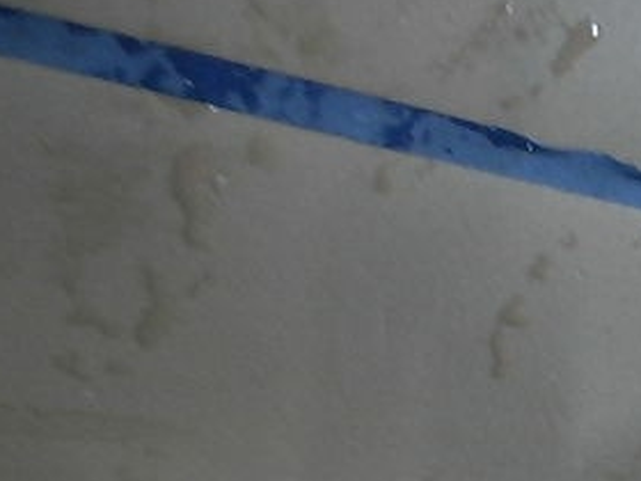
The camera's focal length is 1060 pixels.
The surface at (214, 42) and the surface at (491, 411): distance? 92 millimeters
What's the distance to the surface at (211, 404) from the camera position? 208 millimeters
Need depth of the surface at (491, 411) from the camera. 209 millimeters
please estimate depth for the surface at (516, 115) 218 millimeters
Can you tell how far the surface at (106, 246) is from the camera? 212 millimeters
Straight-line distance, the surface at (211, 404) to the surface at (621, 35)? 113 millimeters
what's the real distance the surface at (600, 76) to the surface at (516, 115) 20 millimeters
